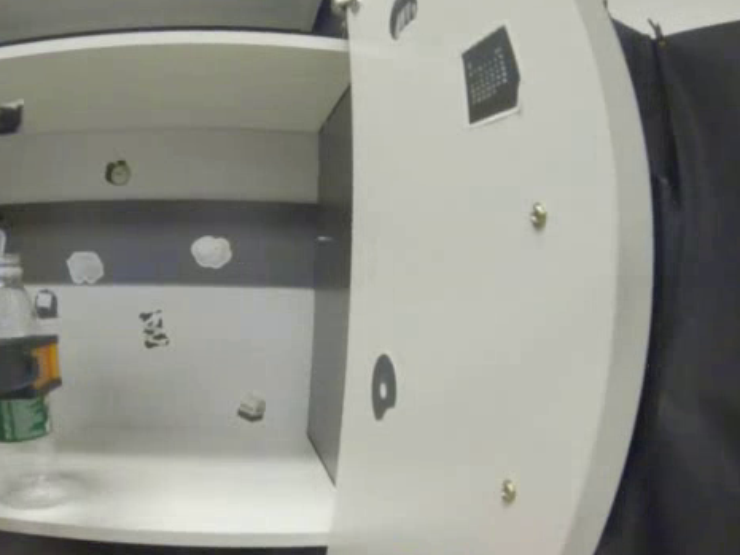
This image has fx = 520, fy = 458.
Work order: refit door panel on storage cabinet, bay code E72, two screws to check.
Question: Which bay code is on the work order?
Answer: E72

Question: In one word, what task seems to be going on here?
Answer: Shelving

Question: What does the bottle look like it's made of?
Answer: Clear plastic

Question: which of point (x=554, y=174) and the bottle located at (x=13, y=415) does the camera see from farther away
Answer in a sentence.
Answer: Measured from the camera, the farther of point (x=554, y=174) and the bottle located at (x=13, y=415) is the bottle located at (x=13, y=415).

Question: If I'm looking through this camera, how far away is point (x=562, y=215)? Roughly is fine. Tell me briefly.
Answer: The range from the camera to point (x=562, y=215) is 15 cm.

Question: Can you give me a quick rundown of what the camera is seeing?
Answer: An open white cabinet or shelf unit with a clear bottle standing at the left edge of the compartment. Small stickers are scattered over the back panel and the white panel on the right, which also has a couple of metal screws or studs. The far right is dark, like black fabric.

